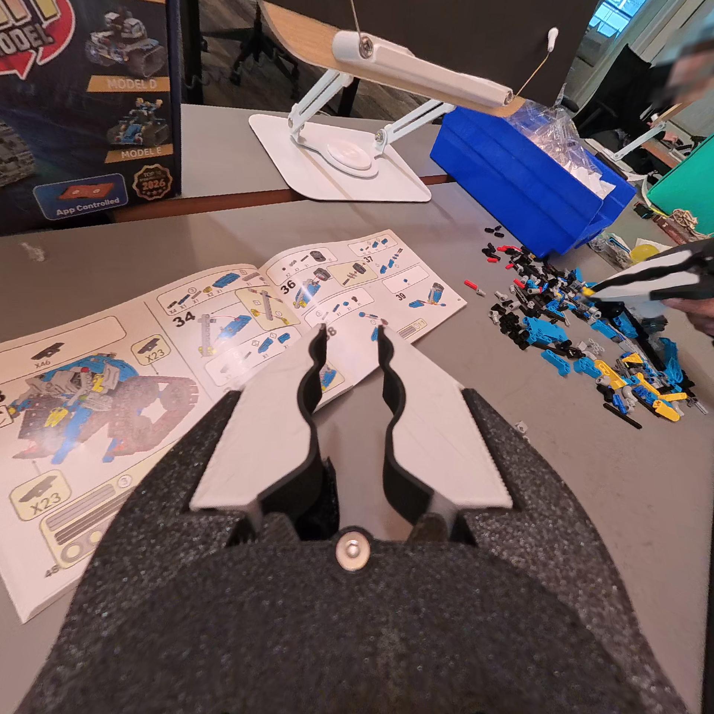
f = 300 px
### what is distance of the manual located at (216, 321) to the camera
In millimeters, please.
Around 197 millimeters.

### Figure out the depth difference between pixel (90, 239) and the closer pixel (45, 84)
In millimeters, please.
Around 58 millimeters.

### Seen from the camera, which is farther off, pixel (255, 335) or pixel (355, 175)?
Pixel (355, 175).

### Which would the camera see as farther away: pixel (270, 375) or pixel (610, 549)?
Pixel (610, 549).

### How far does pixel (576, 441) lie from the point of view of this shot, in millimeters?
Around 281 millimeters.

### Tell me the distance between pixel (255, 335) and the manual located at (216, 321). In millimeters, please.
Around 26 millimeters.

